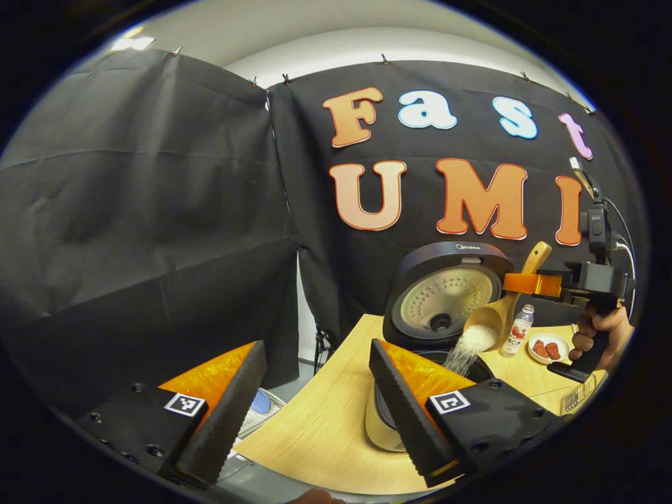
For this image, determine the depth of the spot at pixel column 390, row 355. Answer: Approximately 12.1cm.
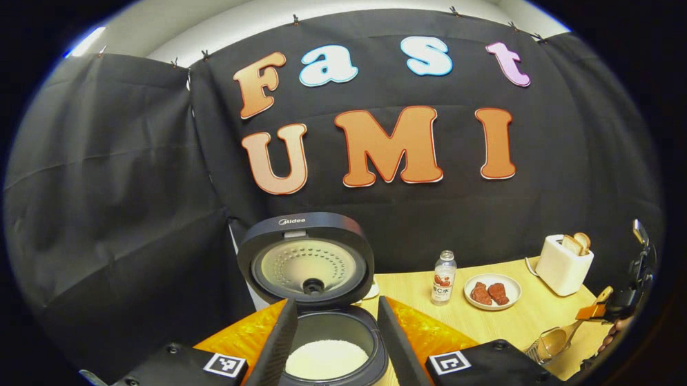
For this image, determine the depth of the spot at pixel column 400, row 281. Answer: Approximately 74.6cm.
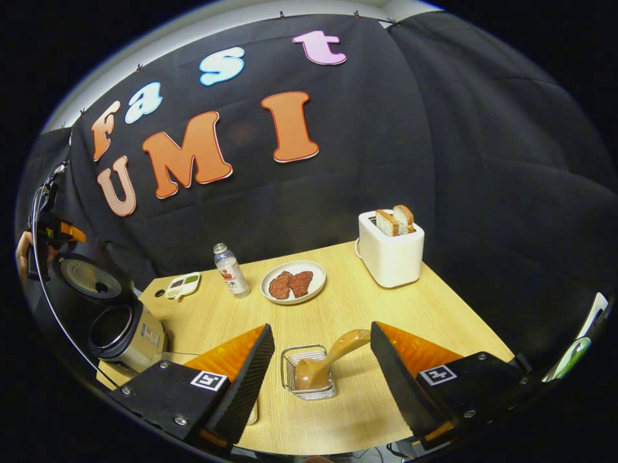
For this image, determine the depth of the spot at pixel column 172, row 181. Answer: Approximately 67.2cm.
